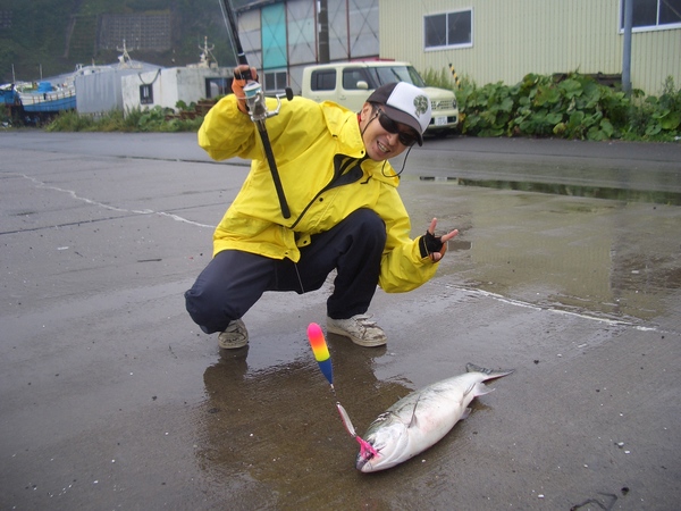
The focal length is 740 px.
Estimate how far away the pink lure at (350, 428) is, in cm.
259.6
